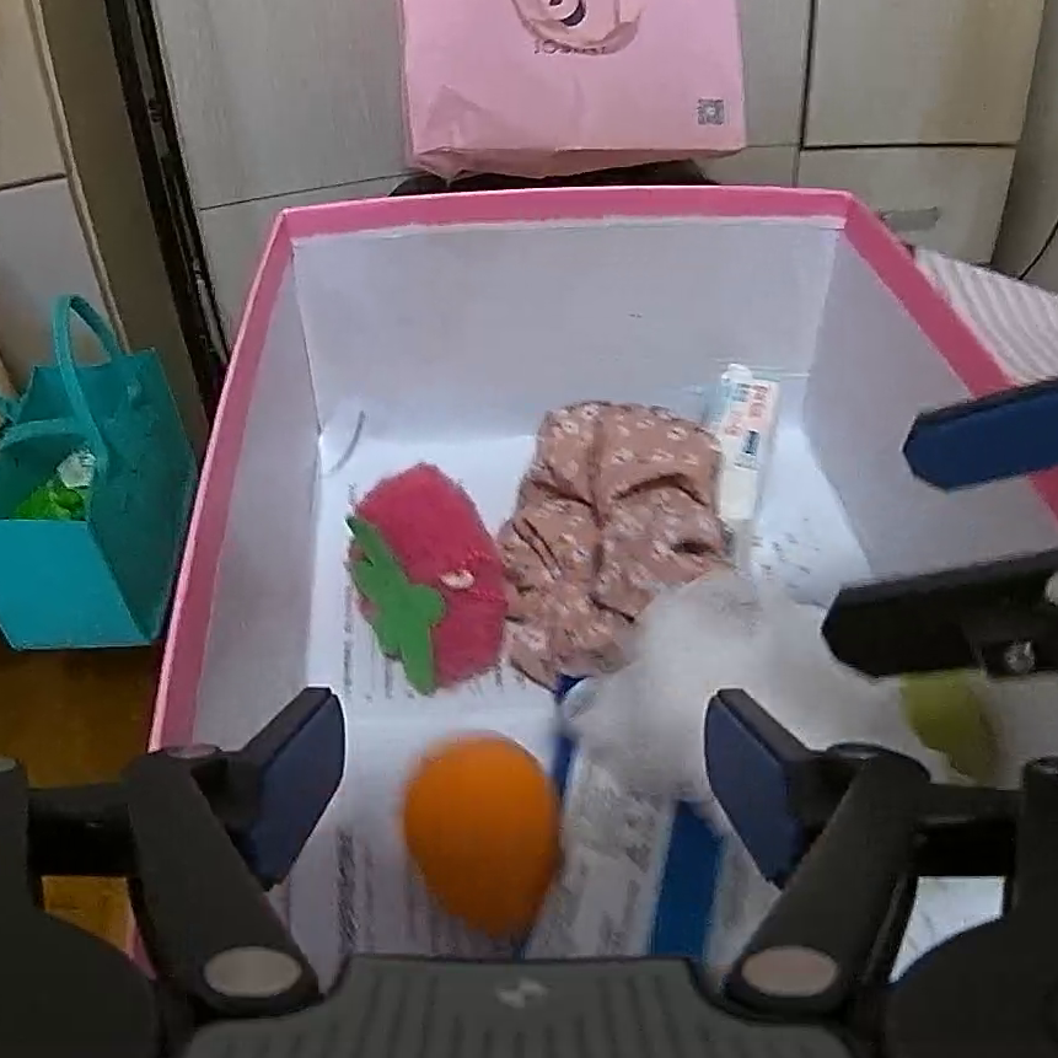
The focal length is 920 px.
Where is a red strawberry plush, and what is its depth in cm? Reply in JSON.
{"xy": [439, 572], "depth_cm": 26.1}
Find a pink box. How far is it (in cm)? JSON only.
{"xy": [224, 473], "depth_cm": 20.6}
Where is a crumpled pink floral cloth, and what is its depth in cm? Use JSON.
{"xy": [611, 522], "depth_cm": 27.1}
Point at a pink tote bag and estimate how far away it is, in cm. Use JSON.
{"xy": [568, 43], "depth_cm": 76.7}
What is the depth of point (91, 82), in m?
0.974
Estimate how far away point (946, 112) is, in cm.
99.8
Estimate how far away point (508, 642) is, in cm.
28.1
